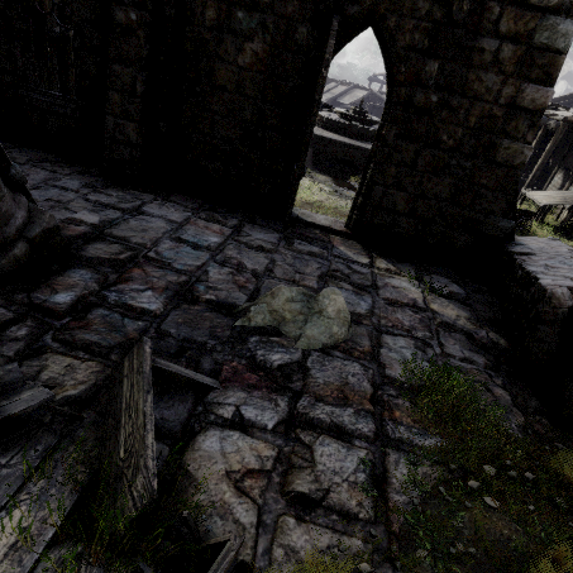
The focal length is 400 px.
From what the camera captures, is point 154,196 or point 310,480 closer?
point 310,480

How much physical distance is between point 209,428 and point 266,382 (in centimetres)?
94

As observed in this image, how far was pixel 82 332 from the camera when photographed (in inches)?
178

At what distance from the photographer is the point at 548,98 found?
7.72 metres

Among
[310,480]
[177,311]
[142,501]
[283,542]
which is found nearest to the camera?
[142,501]

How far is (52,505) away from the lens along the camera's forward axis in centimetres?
260

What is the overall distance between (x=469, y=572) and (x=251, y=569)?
5.66 ft

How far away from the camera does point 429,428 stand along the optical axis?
4.46 meters

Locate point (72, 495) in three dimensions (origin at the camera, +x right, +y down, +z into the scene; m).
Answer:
(-1.56, 1.52, 2.76)

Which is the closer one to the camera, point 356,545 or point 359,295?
point 356,545

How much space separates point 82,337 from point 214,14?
22.3ft

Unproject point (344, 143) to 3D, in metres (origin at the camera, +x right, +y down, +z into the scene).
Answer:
(3.11, -7.70, 22.96)

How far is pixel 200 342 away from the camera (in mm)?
4862

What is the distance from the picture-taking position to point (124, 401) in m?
3.45

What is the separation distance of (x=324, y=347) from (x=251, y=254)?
265 centimetres

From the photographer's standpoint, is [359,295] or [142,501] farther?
[359,295]

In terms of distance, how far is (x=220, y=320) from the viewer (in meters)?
5.34

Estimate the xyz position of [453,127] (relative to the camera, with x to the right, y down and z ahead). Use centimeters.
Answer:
(318, -301, 820)

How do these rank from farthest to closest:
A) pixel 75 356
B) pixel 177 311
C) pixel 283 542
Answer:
pixel 177 311, pixel 75 356, pixel 283 542

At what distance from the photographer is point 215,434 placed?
3.75 meters

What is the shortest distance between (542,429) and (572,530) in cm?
175

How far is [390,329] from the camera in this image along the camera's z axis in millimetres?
6233

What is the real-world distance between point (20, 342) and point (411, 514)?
422 centimetres
